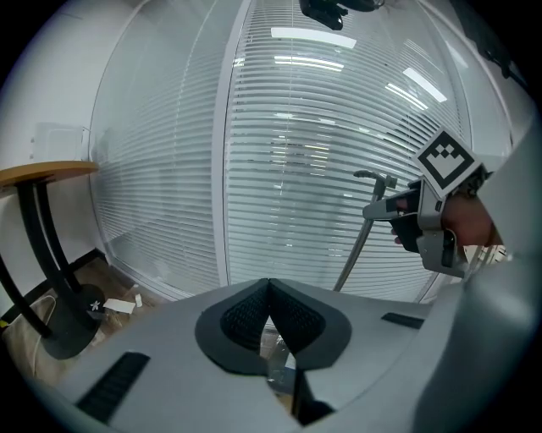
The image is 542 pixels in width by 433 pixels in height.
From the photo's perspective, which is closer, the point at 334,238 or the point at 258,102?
the point at 258,102

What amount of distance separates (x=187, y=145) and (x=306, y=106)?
332 mm

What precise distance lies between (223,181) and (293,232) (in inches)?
9.15

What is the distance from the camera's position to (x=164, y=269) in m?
0.448

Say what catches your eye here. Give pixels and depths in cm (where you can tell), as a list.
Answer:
- shaft (356, 254): 23.2 cm
- wooden tabletop (42, 173)

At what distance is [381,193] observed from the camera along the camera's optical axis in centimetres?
18.4

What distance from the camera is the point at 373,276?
1.215ft

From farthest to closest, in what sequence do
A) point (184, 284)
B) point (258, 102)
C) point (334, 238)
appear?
point (184, 284) > point (334, 238) > point (258, 102)

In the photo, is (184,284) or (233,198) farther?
(184,284)

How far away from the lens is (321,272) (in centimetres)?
37.8

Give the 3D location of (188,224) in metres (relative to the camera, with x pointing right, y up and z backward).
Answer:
(-0.267, -0.028, -0.369)

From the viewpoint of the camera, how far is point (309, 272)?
380mm

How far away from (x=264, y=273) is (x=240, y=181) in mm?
293

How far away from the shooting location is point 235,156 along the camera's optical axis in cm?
30.1

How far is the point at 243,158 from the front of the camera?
0.302m

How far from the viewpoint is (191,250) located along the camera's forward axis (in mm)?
399

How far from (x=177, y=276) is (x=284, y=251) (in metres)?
0.486

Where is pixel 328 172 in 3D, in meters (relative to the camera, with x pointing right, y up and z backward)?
(0.142, 0.108, -0.295)
